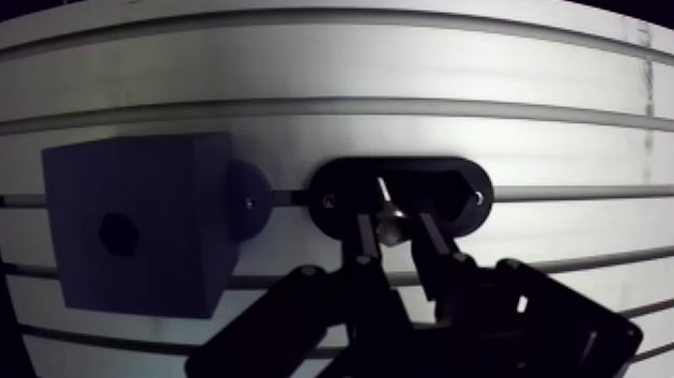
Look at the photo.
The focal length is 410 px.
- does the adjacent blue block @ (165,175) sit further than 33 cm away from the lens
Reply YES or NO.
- NO
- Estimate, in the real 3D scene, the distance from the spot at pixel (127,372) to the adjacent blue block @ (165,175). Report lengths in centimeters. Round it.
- 18 cm
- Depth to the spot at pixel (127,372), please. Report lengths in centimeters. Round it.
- 24 cm
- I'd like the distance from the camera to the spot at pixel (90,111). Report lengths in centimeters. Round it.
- 21 cm
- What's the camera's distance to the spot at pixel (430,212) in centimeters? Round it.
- 22 cm
